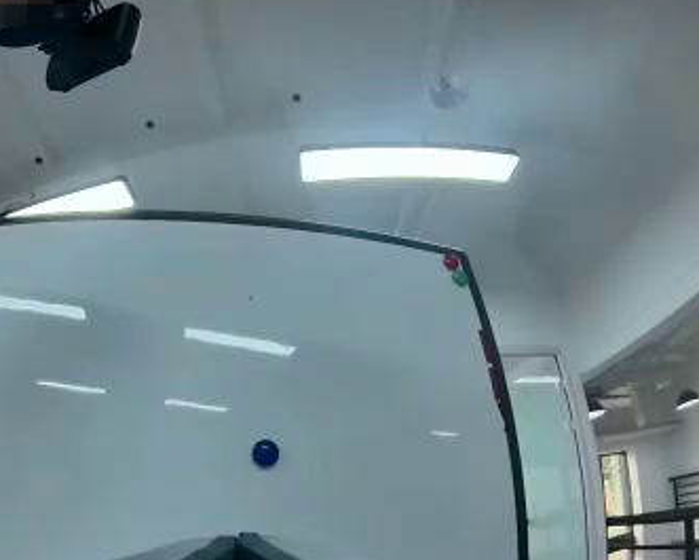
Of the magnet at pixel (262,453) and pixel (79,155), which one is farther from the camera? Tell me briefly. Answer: Pixel (79,155) is further away.
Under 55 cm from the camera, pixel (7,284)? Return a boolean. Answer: true
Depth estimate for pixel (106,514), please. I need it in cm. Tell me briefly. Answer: The depth is 18.9 cm.
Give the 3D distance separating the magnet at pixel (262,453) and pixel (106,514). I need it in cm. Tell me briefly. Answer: Looks like 18.1 cm.
